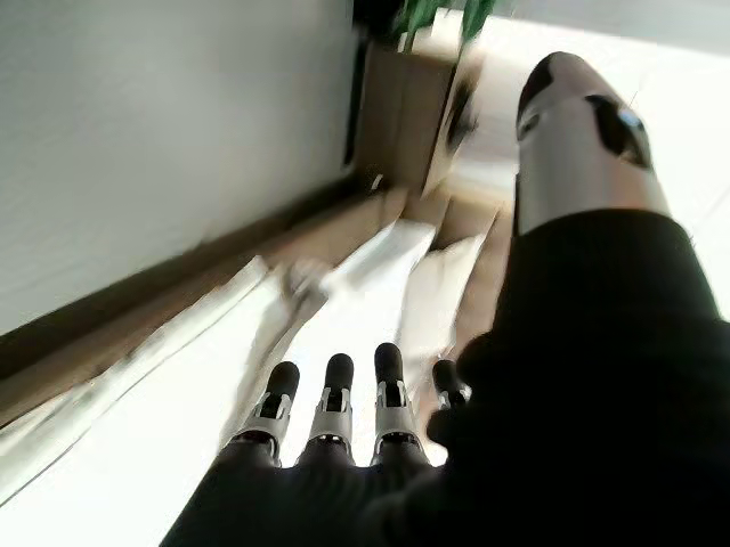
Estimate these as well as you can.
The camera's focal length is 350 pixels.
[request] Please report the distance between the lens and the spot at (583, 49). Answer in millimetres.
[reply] approximately 1063 mm
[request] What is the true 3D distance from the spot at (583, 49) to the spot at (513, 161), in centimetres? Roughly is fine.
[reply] approximately 36 cm
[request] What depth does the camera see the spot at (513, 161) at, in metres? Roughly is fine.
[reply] approximately 1.28 m
